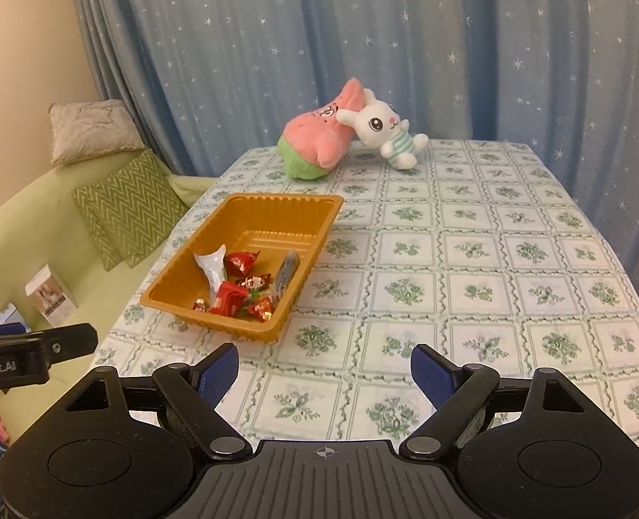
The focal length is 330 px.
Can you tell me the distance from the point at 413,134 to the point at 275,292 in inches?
27.80

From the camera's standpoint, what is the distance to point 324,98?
1.01 meters

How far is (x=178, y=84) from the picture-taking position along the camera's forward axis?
1.17 meters

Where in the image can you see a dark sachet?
[284, 272]

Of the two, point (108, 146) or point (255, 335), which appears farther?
point (108, 146)

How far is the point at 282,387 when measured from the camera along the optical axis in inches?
13.72

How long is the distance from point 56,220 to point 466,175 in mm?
1400

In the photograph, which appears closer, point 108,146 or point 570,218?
point 570,218

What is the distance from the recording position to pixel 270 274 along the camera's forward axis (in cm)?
48.0

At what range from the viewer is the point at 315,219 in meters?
0.53

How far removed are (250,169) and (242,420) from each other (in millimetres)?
639

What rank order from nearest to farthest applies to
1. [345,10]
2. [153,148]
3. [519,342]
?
[519,342]
[345,10]
[153,148]

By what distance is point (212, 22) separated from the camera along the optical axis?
35.49 inches

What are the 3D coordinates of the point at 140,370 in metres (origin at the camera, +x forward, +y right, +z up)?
(0.386, -0.243, -0.148)

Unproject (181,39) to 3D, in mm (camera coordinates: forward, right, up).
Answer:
(1024, -546, 872)

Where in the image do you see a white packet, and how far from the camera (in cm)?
(213, 267), 46.4 cm

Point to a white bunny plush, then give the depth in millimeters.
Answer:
[388,131], 632 millimeters

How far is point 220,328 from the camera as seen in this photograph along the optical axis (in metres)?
0.41

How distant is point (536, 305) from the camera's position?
1.189ft

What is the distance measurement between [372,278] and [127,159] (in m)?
1.28
